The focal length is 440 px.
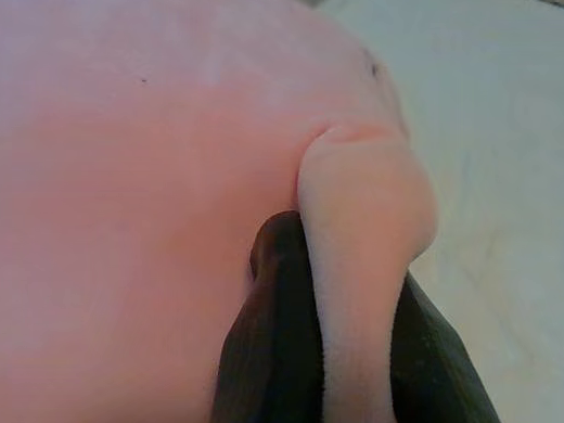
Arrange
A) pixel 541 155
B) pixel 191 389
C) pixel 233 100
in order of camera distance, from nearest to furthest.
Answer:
pixel 191 389, pixel 233 100, pixel 541 155

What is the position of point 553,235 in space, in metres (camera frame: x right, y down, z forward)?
(0.235, 0.021, 0.380)

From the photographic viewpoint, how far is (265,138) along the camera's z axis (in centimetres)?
11.1

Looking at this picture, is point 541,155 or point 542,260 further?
point 541,155

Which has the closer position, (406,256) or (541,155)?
(406,256)

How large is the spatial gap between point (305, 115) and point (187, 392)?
0.240ft

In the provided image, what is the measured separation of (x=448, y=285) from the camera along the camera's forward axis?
1.057 feet

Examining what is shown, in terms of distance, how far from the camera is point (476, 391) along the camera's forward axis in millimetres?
60

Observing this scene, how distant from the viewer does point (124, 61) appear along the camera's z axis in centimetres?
12.1

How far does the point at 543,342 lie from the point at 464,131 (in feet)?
0.807

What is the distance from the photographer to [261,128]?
0.114 m

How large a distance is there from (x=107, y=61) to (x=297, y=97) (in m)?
0.053

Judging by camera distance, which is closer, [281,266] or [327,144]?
[281,266]

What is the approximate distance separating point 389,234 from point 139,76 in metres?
0.084

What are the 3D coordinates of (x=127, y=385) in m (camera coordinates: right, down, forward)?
(-0.027, 0.030, 0.079)

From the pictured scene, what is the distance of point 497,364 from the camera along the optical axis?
28.4 centimetres

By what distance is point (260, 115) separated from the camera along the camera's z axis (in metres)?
0.117

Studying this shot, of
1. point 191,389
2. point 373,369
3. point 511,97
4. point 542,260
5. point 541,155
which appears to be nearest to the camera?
point 373,369

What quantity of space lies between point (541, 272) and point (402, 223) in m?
0.335

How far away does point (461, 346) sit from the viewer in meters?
0.065

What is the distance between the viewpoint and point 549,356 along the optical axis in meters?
0.294

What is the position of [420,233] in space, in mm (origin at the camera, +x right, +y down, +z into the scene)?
(24, 4, 75)
